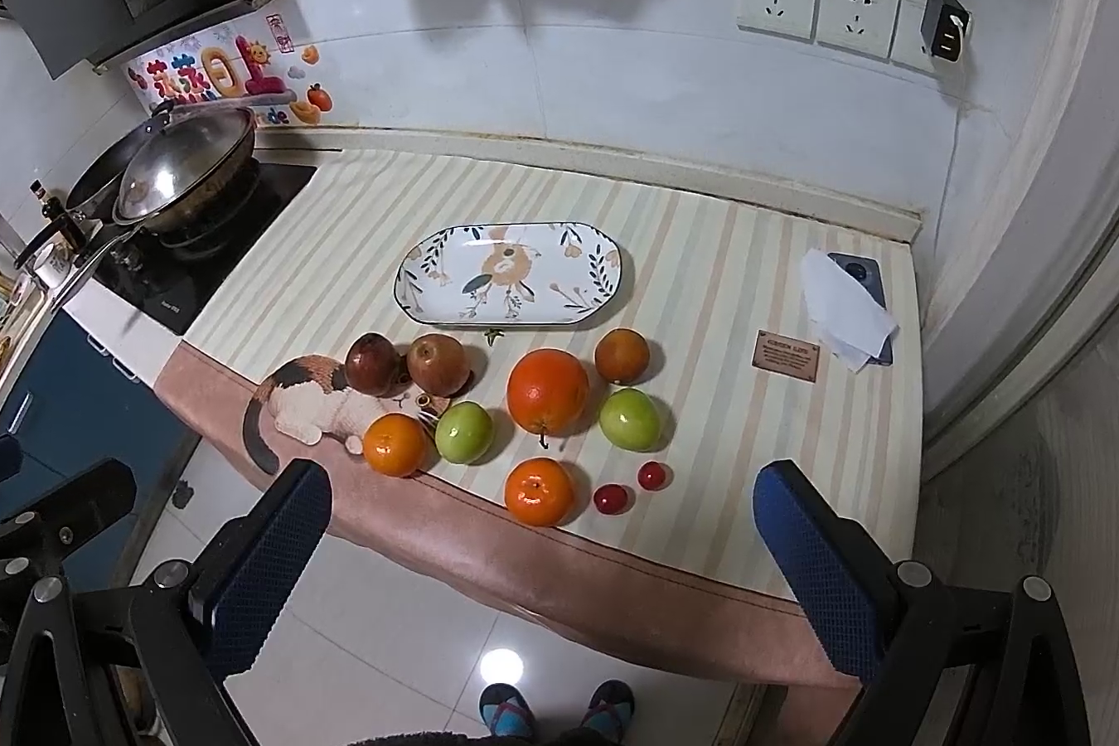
<question>For grasp planning, which is the physically smaller object: the white oval plate near (x=514, y=273) or the big orange near (x=537, y=489)?</question>
<answer>the big orange</answer>
<question>quick depth q: does the white oval plate near (x=514, y=273) need to go farther from the cam or closer to the cam to get to the big orange near (x=537, y=489)?</question>
<answer>closer</answer>
<question>Seen from the wrist camera, is moving the white oval plate near (x=514, y=273) toward the printed calico cat near (x=307, y=399) a move to the right or to the left?</question>
<answer>left</answer>
<question>In this photo, which way must the big orange near (x=537, y=489) travel vertically to reach the white oval plate near (x=514, y=273): up or down?</question>
<answer>up</answer>
<question>Seen in the photo, is the big orange near (x=537, y=489) positioned left or right of the printed calico cat near (x=307, y=399)?</question>
<answer>right</answer>
